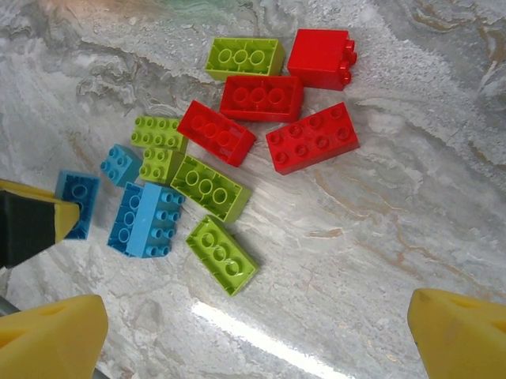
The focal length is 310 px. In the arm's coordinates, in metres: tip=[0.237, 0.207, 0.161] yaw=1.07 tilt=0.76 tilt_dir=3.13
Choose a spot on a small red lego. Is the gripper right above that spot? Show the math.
Small red lego: pixel (322, 136)
Spot straight below the gripper: (340, 276)
Offset right in the picture ~ -0.001 m
Offset up in the picture ~ 0.099 m
Picture right, in the arm's axes = (cos(yaw), sin(yaw)) = (cos(1.07), sin(1.07)) = (0.480, 0.877)
Picture up, in the arm's axes = (-sin(yaw), cos(yaw)) = (-0.877, 0.480)
Move = offset right * picture right + offset up * picture up = -0.001 * (0.480, 0.877) + 0.099 * (-0.877, 0.480) = (-0.087, 0.047) m
Target = tip + move = (0.237, 0.207) + (-0.087, 0.047) = (0.150, 0.254) m
Length of the move = sqrt((-0.087)**2 + 0.047**2) = 0.099 m
Lined up (within 0.02 m)? 0.099 >= 0.02, so no
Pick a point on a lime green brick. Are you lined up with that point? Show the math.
Lime green brick: pixel (232, 55)
Spot straight below the gripper: (340, 276)
Offset right in the picture ~ -0.071 m
Offset up in the picture ~ 0.187 m
Picture right, in the arm's axes = (cos(yaw), sin(yaw)) = (cos(1.07), sin(1.07)) = (0.480, 0.877)
Picture up, in the arm's axes = (-sin(yaw), cos(yaw)) = (-0.877, 0.480)
Move = offset right * picture right + offset up * picture up = -0.071 * (0.480, 0.877) + 0.187 * (-0.877, 0.480) = (-0.198, 0.027) m
Target = tip + move = (0.237, 0.207) + (-0.198, 0.027) = (0.039, 0.234) m
Length of the move = sqrt((-0.198)**2 + 0.027**2) = 0.200 m
Lined up (within 0.02 m)? 0.200 >= 0.02, so no
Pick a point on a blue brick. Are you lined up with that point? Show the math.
Blue brick: pixel (122, 165)
Spot straight below the gripper: (340, 276)
Offset right in the picture ~ -0.194 m
Offset up in the picture ~ 0.105 m
Picture right, in the arm's axes = (cos(yaw), sin(yaw)) = (cos(1.07), sin(1.07)) = (0.480, 0.877)
Picture up, in the arm's axes = (-sin(yaw), cos(yaw)) = (-0.877, 0.480)
Move = offset right * picture right + offset up * picture up = -0.194 * (0.480, 0.877) + 0.105 * (-0.877, 0.480) = (-0.185, -0.120) m
Target = tip + move = (0.237, 0.207) + (-0.185, -0.120) = (0.052, 0.087) m
Length of the move = sqrt((-0.185)**2 + (-0.120)**2) = 0.221 m
Lined up (within 0.02 m)? 0.221 >= 0.02, so no
